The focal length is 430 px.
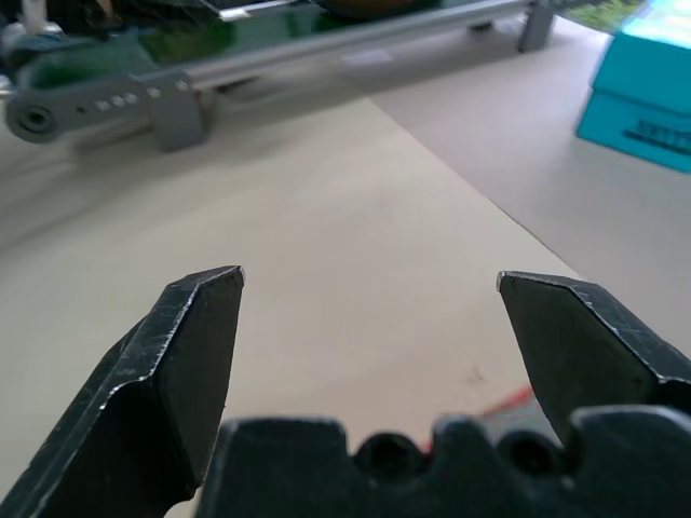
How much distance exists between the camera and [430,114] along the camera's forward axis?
1.402 feet

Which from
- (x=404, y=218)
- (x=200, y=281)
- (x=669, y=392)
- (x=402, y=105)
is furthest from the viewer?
(x=402, y=105)

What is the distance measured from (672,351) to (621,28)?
0.376m

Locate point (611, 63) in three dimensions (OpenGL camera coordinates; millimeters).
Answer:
(220, 158, -345)

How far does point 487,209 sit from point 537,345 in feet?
0.827

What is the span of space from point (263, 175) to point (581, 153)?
0.280 metres

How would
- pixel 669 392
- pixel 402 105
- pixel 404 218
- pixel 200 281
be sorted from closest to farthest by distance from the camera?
pixel 669 392 < pixel 200 281 < pixel 404 218 < pixel 402 105

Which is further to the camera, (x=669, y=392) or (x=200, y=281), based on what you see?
(x=200, y=281)

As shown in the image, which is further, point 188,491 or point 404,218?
point 404,218

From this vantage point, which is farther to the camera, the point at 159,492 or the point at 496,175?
the point at 496,175

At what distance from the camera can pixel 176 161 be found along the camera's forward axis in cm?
36.6

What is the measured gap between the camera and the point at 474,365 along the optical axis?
22.9 centimetres

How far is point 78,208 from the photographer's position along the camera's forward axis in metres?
0.321

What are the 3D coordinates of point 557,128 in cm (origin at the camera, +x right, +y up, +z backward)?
(20.9, 12.4, -41.0)

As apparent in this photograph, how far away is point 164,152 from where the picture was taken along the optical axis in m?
0.375

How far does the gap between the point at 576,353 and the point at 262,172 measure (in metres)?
0.313

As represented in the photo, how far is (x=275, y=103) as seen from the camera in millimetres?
441

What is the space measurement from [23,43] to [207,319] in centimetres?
41.1

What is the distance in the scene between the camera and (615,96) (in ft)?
1.163

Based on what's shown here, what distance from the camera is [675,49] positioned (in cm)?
31.6

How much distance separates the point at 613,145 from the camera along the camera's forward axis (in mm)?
379

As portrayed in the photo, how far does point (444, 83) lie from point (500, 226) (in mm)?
239

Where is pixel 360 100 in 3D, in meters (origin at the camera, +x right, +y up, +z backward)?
(0.021, 0.163, -0.446)
